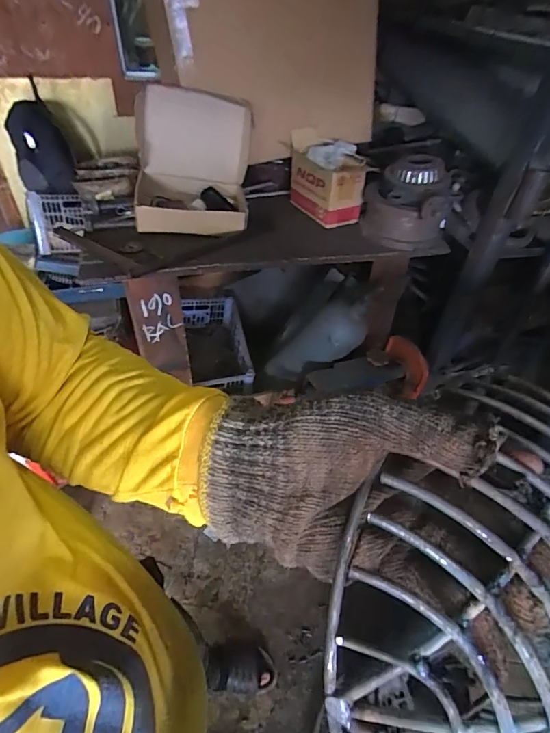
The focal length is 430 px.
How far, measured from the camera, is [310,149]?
1.201 meters

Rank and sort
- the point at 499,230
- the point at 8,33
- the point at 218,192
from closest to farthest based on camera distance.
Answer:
the point at 499,230 → the point at 218,192 → the point at 8,33

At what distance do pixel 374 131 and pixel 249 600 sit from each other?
1.664 metres

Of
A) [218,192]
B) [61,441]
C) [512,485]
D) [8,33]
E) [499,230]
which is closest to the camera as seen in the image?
[512,485]

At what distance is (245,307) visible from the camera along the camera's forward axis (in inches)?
73.39

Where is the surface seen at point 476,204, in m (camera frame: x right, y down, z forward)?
(0.540, -0.436, 1.144)

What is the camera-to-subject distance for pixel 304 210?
123.9 cm

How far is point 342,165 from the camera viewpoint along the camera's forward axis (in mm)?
1127

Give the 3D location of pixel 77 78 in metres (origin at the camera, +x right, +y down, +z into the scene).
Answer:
(-0.699, -1.019, 1.512)

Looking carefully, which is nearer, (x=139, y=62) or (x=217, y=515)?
(x=217, y=515)

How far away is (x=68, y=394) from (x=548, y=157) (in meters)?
1.264

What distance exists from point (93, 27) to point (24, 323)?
1686 millimetres

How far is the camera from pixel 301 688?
1.051 metres

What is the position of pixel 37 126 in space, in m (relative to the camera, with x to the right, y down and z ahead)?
(-0.797, -0.803, 1.430)

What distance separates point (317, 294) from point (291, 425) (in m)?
1.567

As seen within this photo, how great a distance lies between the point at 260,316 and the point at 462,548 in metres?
1.705

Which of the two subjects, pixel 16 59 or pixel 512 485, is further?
pixel 16 59

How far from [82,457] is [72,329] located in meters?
0.089

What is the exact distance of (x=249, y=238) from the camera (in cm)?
108.8

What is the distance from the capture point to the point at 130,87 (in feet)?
5.118

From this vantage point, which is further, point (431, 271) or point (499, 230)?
point (431, 271)

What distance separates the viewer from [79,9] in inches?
54.49

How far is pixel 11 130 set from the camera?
1.471 meters
